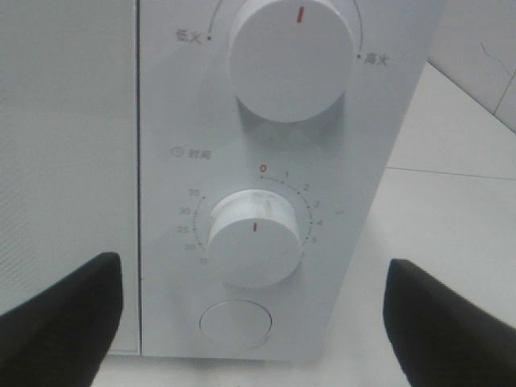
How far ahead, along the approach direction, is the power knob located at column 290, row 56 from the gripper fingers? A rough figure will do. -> 2 centimeters along the approach axis.
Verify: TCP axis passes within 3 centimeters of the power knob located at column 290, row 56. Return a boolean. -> false
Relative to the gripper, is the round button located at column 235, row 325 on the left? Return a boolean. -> true
